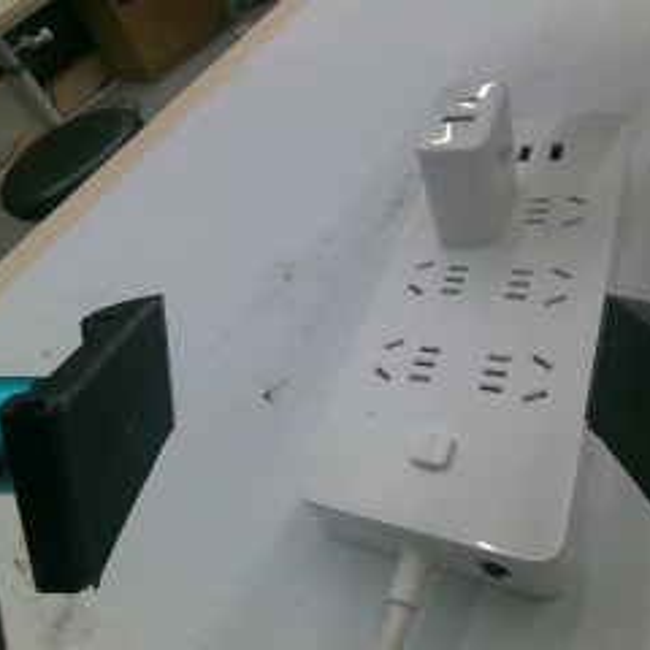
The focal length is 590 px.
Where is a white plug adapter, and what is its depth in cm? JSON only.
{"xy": [464, 150], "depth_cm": 21.1}
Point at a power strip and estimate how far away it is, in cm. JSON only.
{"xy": [445, 472], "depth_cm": 18.4}
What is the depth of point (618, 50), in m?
0.357
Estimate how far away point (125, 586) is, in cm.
22.7
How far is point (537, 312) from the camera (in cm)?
21.3
